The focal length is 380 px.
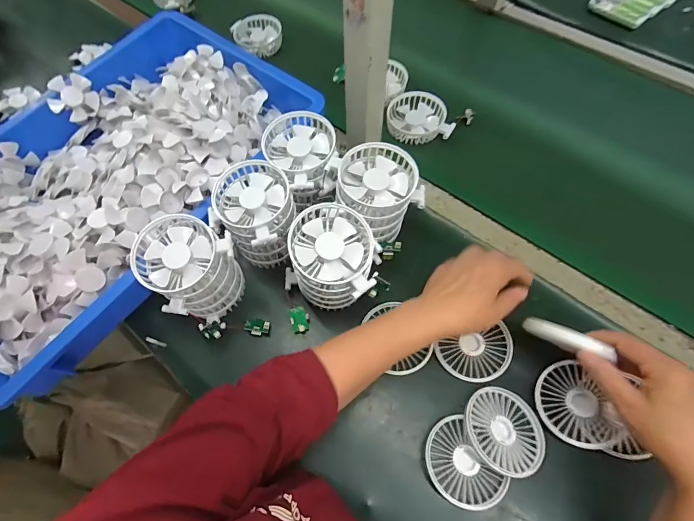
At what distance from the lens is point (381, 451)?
1.407 feet

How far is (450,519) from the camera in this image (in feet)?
1.331

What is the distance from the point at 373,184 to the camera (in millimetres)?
442

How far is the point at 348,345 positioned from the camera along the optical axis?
377mm

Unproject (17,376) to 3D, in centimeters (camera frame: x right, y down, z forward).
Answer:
(-36.8, 13.0, 38.6)

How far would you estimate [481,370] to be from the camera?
0.462 m

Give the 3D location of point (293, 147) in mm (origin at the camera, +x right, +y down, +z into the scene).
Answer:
(-70, -142, 471)

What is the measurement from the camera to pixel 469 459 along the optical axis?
0.417 metres

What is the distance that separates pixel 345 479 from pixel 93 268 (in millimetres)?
382

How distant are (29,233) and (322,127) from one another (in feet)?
1.292

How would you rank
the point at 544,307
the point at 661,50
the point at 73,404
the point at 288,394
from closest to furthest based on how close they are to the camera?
the point at 288,394, the point at 544,307, the point at 661,50, the point at 73,404

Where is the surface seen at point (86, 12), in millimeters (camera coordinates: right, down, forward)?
(-590, -559, 808)

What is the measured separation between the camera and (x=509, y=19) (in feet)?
2.490

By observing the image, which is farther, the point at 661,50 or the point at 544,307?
the point at 661,50

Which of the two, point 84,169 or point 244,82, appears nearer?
point 84,169

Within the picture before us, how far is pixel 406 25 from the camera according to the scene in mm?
820

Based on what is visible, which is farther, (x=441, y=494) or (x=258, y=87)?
(x=258, y=87)

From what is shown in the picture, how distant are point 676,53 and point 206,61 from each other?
0.811 m

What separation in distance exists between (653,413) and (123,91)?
78.2 centimetres

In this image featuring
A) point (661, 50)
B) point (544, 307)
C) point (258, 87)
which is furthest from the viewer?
point (661, 50)

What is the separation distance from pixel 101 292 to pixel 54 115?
0.344 meters

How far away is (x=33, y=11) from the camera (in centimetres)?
76.5

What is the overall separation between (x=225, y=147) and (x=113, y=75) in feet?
1.027
